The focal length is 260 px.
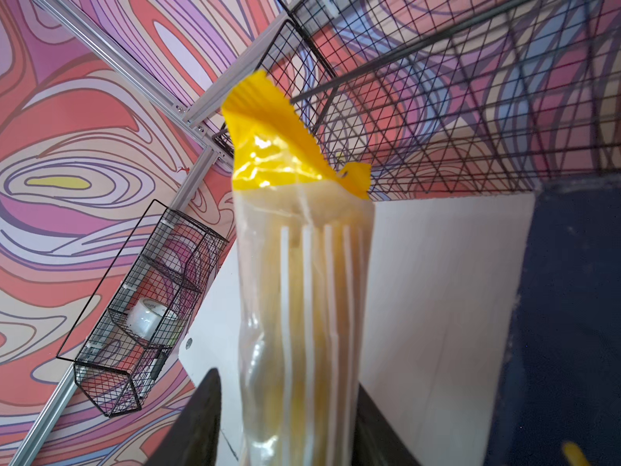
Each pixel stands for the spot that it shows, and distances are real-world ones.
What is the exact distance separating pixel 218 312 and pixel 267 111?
260 mm

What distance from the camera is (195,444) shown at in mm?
62

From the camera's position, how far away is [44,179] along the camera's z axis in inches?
17.17

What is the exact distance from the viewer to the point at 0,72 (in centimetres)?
38.3

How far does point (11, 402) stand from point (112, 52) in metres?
0.684

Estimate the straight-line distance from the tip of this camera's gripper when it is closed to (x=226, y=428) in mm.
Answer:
141

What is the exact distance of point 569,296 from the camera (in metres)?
0.090

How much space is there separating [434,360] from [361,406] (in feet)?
0.251

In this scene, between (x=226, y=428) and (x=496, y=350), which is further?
(x=226, y=428)

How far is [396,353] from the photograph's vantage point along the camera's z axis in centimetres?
14.7

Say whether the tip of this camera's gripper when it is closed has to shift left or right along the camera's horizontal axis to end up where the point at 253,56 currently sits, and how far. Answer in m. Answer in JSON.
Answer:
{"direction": "left", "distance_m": 0.066}

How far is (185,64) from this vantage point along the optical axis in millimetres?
457

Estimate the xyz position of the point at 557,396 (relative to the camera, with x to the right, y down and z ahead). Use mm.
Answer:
(65, 41, 81)

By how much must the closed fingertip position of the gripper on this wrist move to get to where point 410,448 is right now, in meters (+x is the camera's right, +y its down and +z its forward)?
(0.058, 0.039, 0.030)

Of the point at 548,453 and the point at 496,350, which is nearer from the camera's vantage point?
the point at 548,453

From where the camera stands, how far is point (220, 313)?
277mm

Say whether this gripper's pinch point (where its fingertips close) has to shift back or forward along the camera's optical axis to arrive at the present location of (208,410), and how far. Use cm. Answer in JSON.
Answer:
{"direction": "back", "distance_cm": 2.2}

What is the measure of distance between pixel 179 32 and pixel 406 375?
0.528 m

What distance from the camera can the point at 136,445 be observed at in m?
0.592

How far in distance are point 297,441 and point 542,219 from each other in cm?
10.8

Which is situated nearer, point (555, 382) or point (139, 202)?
point (555, 382)

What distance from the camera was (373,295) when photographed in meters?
0.173

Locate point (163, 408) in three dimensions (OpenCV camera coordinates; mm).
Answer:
(-382, 425, 628)

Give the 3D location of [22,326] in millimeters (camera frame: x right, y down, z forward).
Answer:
(-559, 172, 430)

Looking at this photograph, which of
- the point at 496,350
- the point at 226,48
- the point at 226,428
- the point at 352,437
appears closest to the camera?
the point at 352,437

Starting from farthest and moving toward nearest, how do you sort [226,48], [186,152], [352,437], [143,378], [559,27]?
[186,152] > [143,378] > [226,48] > [559,27] > [352,437]

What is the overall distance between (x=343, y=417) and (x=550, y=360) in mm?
63
